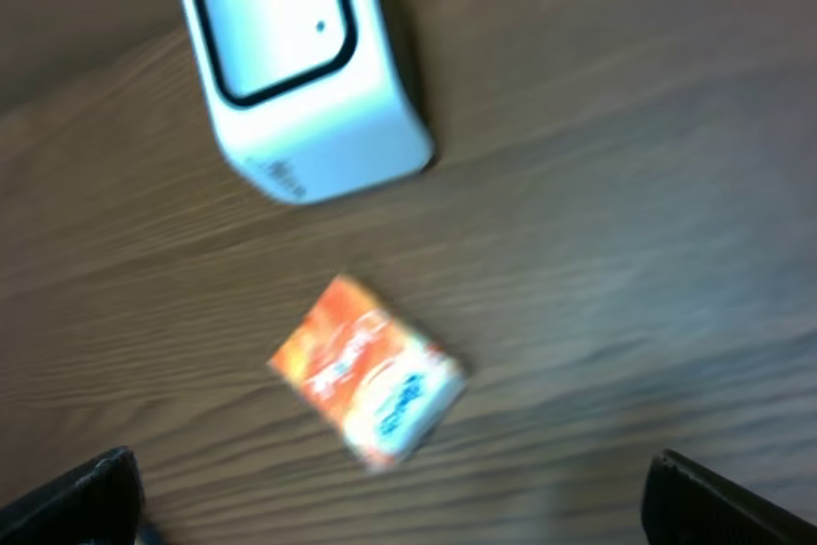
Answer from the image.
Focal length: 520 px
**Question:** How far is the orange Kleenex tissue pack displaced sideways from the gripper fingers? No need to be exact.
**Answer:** left by 0.01 metres

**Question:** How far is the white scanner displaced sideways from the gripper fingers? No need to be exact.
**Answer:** left by 0.04 metres

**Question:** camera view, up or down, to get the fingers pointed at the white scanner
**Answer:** up

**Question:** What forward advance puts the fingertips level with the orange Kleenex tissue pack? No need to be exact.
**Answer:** 0.11 metres

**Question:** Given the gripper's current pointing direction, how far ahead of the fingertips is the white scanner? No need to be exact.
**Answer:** 0.16 metres

